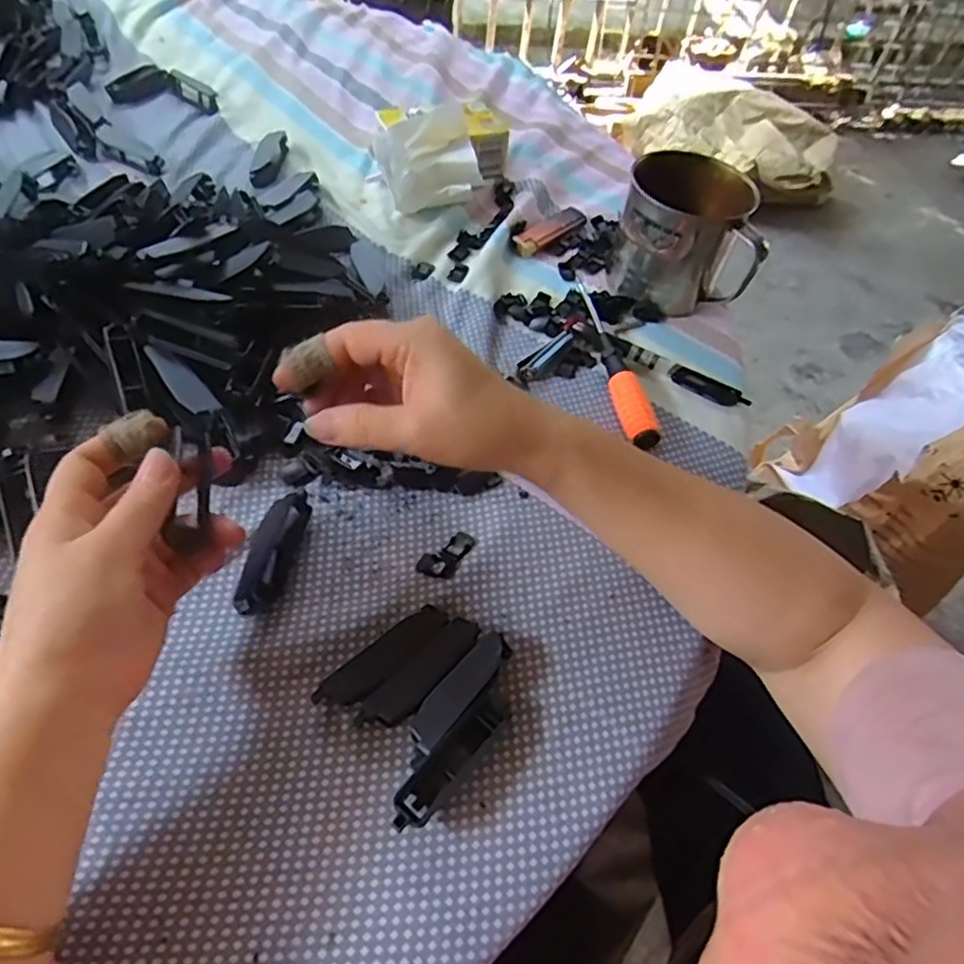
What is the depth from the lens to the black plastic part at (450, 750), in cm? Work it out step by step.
Opposite edges: (498, 688), (394, 826)
Physical size across the view ≈ 8.1 cm
Size in pixels = √((498 − 394)² + (826 − 688)²) = 173 px
Focal length ≈ 660 px
Depth = focal length × physical size / size in pixels = 660 × 8.1 / 173 = 30.9 cm
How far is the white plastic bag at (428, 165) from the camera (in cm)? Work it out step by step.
Opposite edges: (388, 109), (414, 213)
Physical size across the view ≈ 9.0 cm
Size in pixels = √((414 − 388)² + (213 − 109)²) = 107 px
Depth = focal length × physical size / size in pixels = 660 × 9.0 / 107 = 55.5 cm
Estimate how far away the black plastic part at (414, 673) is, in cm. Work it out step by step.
Opposite edges: (370, 722), (476, 624)
Physical size across the view ≈ 7.3 cm
Size in pixels = √((476 − 370)² + (722 − 624)²) = 144 px
Depth = focal length × physical size / size in pixels = 660 × 7.3 / 144 = 33.5 cm
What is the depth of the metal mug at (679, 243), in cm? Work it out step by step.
Opposite edges: (678, 149), (678, 317)
Physical size across the view ≈ 12.7 cm
Size in pixels = 317 − 149 = 168 px
Depth = focal length × physical size / size in pixels = 660 × 12.7 / 168 = 49.9 cm
